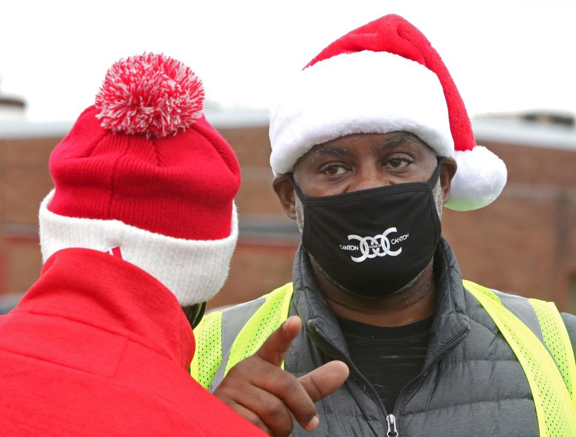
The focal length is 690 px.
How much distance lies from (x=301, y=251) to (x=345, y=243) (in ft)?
0.92

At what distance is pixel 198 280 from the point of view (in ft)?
5.99

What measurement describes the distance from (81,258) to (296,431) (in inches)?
38.9

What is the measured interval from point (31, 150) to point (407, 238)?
2302 centimetres

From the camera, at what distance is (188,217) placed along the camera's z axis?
5.82ft

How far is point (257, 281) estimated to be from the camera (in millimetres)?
22719

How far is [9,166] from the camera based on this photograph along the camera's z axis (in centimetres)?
2350

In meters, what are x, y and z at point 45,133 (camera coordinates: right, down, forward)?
(-8.23, -2.88, 23.33)

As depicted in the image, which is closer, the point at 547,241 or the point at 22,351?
the point at 22,351

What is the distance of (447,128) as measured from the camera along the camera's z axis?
2.68 m

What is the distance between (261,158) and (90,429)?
2106 centimetres

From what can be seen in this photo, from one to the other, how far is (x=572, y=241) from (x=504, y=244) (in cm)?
229

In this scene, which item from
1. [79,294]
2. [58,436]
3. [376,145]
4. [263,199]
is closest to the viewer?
[58,436]

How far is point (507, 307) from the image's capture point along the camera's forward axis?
2615 millimetres

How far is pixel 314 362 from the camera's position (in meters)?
2.44

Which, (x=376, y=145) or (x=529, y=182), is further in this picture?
(x=529, y=182)

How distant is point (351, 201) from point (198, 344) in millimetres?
790

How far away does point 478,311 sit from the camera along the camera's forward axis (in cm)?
254

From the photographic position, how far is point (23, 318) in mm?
1556

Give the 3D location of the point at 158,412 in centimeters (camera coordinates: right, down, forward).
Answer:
(-27, 40, 142)

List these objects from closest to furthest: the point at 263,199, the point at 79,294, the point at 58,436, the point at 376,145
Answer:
the point at 58,436 < the point at 79,294 < the point at 376,145 < the point at 263,199

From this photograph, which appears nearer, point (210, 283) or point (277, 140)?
point (210, 283)

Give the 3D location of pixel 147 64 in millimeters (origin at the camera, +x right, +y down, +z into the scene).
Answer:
(-381, -419, 1872)
